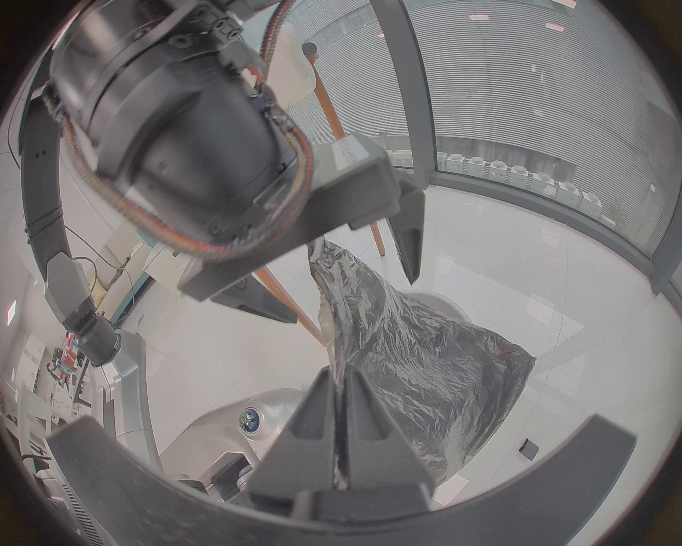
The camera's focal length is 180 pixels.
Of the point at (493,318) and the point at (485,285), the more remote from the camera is the point at (485,285).
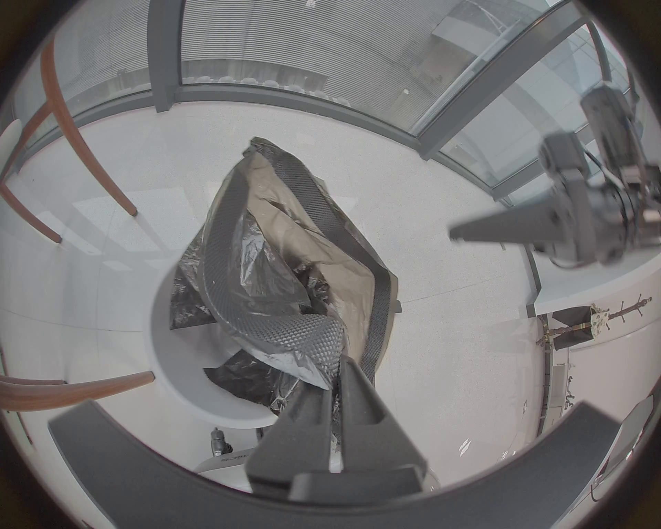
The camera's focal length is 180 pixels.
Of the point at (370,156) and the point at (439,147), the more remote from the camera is the point at (439,147).
